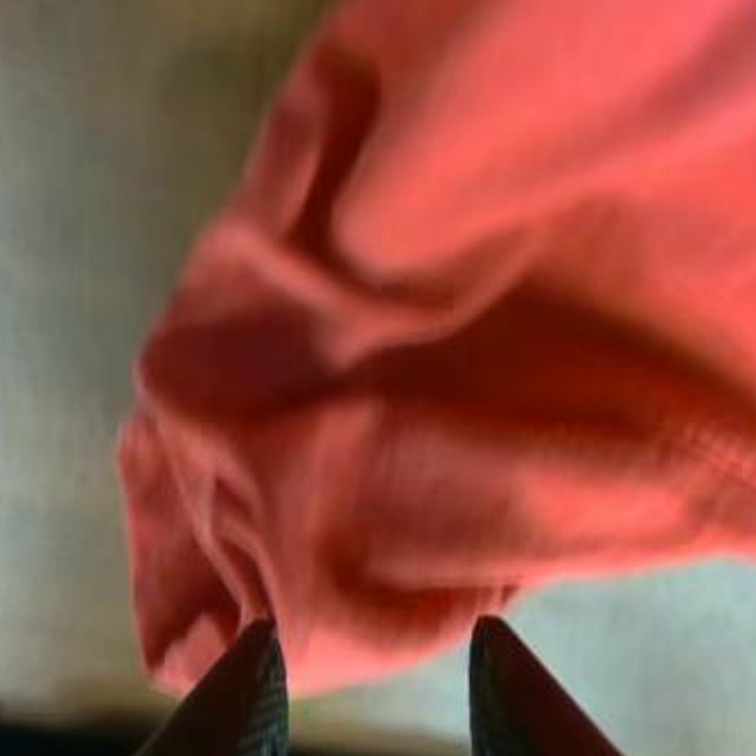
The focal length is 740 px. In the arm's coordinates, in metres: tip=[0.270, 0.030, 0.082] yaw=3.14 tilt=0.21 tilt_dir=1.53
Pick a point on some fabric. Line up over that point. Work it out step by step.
Fabric: pixel (639, 301)
Where the gripper would land: (383, 316)
Offset right in the image ≈ 0.059 m
Offset up in the image ≈ -0.003 m
Image right, in the arm's axes = (cos(yaw), sin(yaw)) = (cos(3.14), sin(3.14)) = (-1.000, 0.002)
Image up, in the arm's axes = (-sin(yaw), cos(yaw)) = (-0.002, -1.000)
Move = offset right * image right + offset up * image up = 0.059 * (-1.000, 0.002) + (-0.003) * (-0.002, -1.000) = (-0.059, 0.003) m
New position = tip + move = (0.270, 0.030) + (-0.059, 0.003) = (0.211, 0.033) m
Length of the move = sqrt((-0.059)^2 + 0.003^2) = 0.059 m
Lined up already (within 0.02 m)? 0.059 >= 0.02, so no
